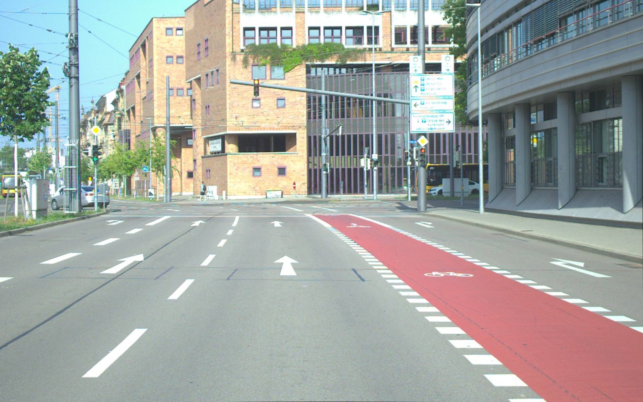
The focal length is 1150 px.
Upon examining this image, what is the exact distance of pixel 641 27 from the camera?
3112 cm

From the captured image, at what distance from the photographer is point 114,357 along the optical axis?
9699 millimetres

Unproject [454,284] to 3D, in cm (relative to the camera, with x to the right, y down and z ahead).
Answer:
(204, 131, 1736)

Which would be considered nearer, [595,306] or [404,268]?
[595,306]

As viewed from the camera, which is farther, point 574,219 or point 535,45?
point 535,45

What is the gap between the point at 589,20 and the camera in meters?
35.6

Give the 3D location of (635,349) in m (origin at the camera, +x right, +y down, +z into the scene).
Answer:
(2.88, 1.38, 10.46)

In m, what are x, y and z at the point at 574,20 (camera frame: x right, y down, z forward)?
(8.28, -5.67, 37.22)

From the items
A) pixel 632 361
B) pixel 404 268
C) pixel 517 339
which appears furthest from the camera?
pixel 404 268

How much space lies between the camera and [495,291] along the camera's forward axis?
1611 centimetres

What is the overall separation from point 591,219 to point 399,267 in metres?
17.4

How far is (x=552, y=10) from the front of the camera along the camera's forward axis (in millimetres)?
39117

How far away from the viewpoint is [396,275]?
1894 centimetres

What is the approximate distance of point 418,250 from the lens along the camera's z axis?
26.0 m

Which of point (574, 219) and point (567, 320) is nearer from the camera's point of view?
point (567, 320)

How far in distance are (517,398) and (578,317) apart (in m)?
5.16

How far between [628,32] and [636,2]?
877mm

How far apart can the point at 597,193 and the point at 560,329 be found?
1041 inches

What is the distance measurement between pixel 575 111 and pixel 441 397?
104 feet

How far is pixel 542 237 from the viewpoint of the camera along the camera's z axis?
103ft

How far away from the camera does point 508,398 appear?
8.08 meters

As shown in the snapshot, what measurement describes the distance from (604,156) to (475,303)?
24.2 meters

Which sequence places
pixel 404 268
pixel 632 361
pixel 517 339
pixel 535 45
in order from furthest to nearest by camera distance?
pixel 535 45, pixel 404 268, pixel 517 339, pixel 632 361
